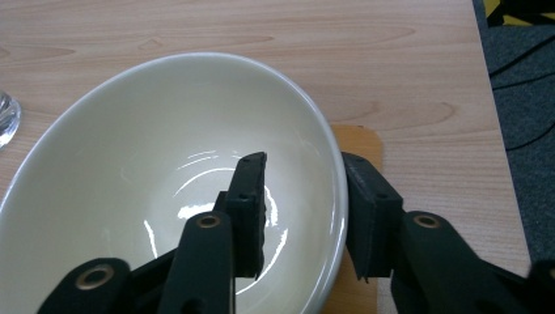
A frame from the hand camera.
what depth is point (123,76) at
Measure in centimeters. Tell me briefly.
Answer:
Looking through the camera, point (123,76) is about 11.8 centimeters away.
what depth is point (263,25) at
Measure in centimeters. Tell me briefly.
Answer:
Looking through the camera, point (263,25) is about 21.8 centimeters away.
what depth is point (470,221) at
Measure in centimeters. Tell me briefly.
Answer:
Looking through the camera, point (470,221) is about 13.5 centimeters away.
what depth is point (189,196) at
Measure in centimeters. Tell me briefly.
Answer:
Looking through the camera, point (189,196) is about 15.5 centimeters away.
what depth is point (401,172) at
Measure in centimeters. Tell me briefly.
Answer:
Looking through the camera, point (401,172) is about 15.1 centimeters away.
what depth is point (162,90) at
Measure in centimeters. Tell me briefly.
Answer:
Looking through the camera, point (162,90) is about 12.6 centimeters away.
